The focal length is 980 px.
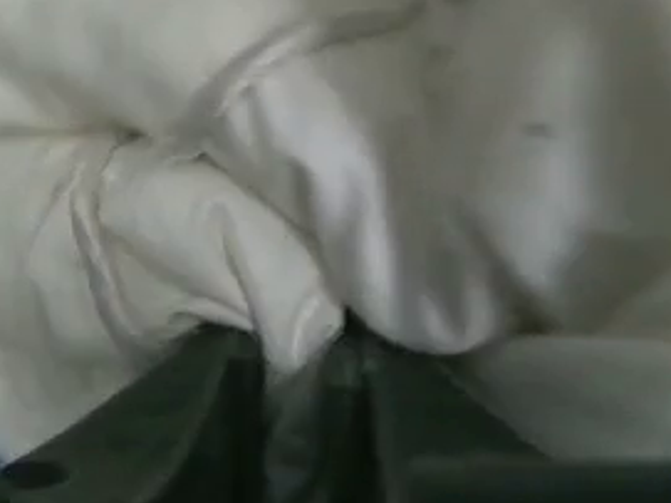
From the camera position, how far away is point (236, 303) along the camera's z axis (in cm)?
11.6

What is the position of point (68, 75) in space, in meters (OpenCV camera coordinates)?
(-0.037, -0.024, 0.133)

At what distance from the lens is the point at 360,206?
0.112 m

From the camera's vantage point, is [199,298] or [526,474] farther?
[199,298]

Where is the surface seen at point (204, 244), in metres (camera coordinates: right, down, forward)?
(-0.016, -0.001, 0.118)

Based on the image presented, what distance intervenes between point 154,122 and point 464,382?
0.051 metres

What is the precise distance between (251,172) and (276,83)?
0.037ft

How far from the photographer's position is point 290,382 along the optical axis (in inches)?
4.35

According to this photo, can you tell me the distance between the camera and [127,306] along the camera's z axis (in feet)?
0.410

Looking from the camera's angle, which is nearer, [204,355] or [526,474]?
[526,474]

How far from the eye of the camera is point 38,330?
13.5 centimetres

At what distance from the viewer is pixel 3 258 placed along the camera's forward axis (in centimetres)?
13.7

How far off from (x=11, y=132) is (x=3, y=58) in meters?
0.011

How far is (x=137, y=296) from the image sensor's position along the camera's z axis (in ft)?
0.409

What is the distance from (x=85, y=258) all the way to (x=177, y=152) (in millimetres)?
18

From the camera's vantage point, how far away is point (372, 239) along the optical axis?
0.111m

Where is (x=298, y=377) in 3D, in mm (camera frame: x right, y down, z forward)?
(-4, 14, 111)

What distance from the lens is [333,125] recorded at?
114mm
